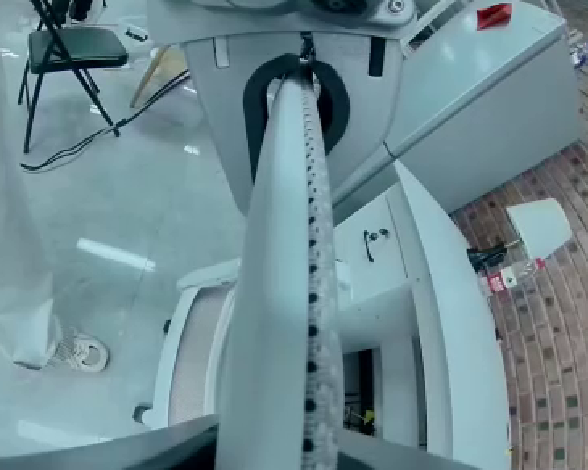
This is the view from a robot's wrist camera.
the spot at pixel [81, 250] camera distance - 67 centimeters
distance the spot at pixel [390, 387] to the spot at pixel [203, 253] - 96 centimeters
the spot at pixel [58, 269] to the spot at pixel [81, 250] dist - 11 centimeters
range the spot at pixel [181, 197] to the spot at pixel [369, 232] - 83 centimeters
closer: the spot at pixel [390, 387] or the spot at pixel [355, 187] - The spot at pixel [390, 387]
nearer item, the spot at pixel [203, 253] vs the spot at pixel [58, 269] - The spot at pixel [58, 269]
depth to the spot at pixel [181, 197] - 107 centimeters
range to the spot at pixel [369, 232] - 76 centimeters
